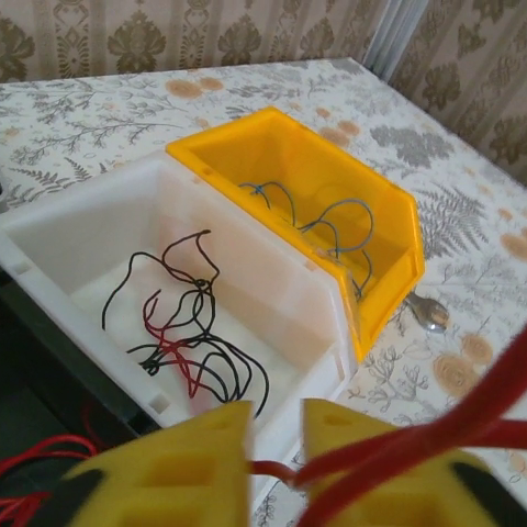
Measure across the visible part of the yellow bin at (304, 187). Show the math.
Real size ≈ 18.0 cm
Opposite edges: (240, 119), (403, 297)
Size in the image = √((403 - 240)² + (297 - 119)²) = 241 px
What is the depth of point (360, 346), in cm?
25.9
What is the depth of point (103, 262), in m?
0.273
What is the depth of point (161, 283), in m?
0.293
